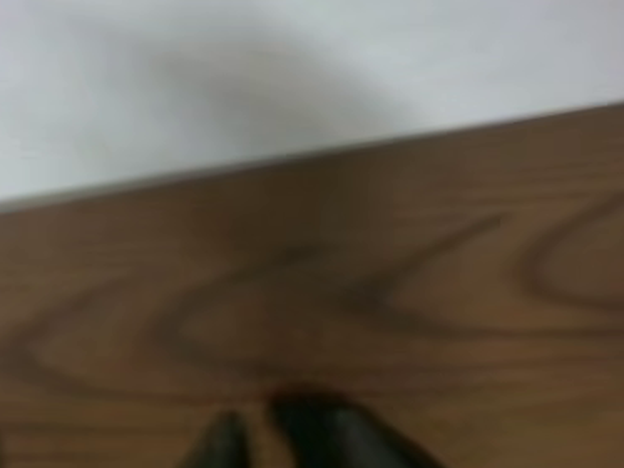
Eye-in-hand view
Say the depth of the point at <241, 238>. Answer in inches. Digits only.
13
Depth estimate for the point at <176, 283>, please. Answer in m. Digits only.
0.31
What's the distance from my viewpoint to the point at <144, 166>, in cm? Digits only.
33
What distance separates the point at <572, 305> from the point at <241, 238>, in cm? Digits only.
19
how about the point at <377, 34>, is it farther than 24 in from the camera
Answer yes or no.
No.
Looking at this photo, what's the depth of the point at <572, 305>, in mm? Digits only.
297
